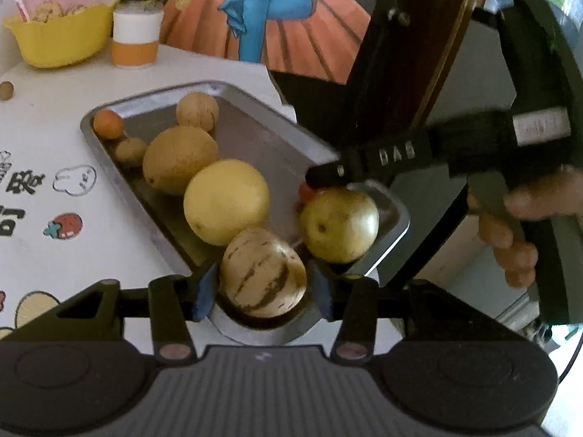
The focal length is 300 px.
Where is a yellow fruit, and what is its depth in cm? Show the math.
Pixel: (227, 202)
Edge pixels: (187, 222), (265, 179)
Span in pixels = √((265 − 187)² + (222 − 179)²) = 89 px
Physical span ≈ 5.7 cm
Distance = focal length × physical span / span in pixels = 300 × 5.7 / 89 = 19.2 cm
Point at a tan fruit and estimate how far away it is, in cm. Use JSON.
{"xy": [180, 159], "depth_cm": 20.1}
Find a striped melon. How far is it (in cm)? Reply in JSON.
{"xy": [263, 283], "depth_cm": 12.8}
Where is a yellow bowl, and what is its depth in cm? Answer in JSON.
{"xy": [58, 35], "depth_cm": 31.9}
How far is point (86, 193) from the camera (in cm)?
21.3
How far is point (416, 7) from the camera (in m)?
0.709
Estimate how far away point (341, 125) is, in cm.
101.7
